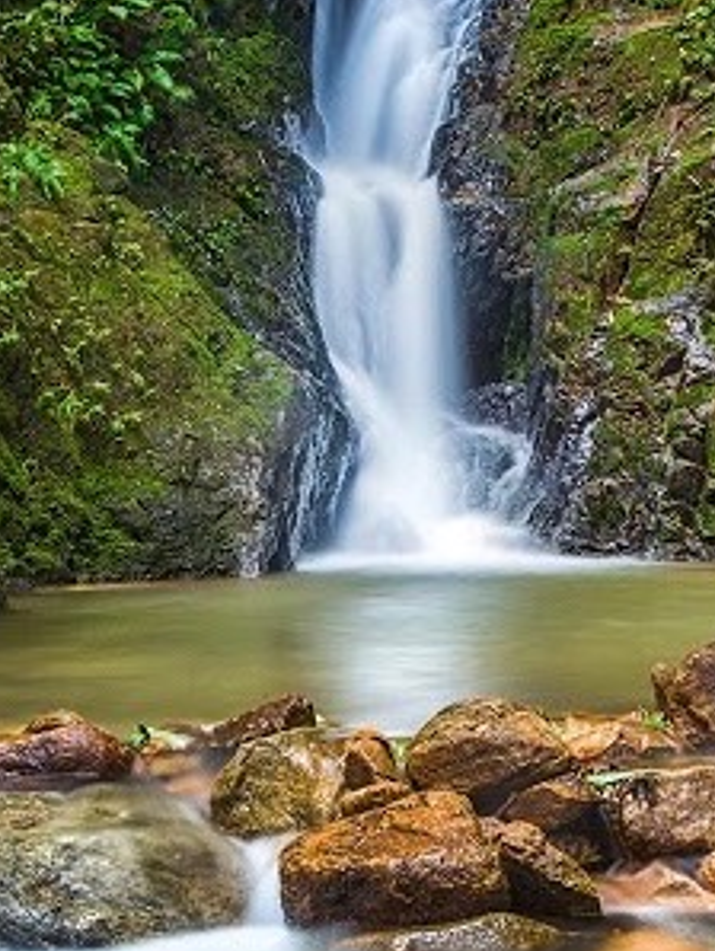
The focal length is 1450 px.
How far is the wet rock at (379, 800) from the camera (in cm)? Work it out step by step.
Edge pixels: (338, 811), (410, 786)
Actual size: about 25.3 cm
Size in the image = sqrt((410 - 338)^2 + (811 - 786)^2) = 76 px
Depth = focal length * actual size / size in the image = 1450 * 25.3 / 76 = 482.7 cm
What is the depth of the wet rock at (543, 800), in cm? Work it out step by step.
Edge pixels: (500, 819), (595, 790)
Actual size: about 32.8 cm
Size in the image = sqrt((595 - 500)^2 + (819 - 790)^2) = 99 px
Depth = focal length * actual size / size in the image = 1450 * 32.8 / 99 = 480.4 cm
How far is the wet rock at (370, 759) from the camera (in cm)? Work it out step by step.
Edge pixels: (368, 728), (368, 787)
Actual size: about 20.6 cm
Size in the image = 787 - 728 = 59 px
Depth = focal length * actual size / size in the image = 1450 * 20.6 / 59 = 506.3 cm
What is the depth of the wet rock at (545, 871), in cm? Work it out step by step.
Edge pixels: (490, 825), (599, 918)
Actual size: about 43.1 cm
Size in the image = sqrt((599 - 490)^2 + (918 - 825)^2) = 143 px
Depth = focal length * actual size / size in the image = 1450 * 43.1 / 143 = 437.0 cm
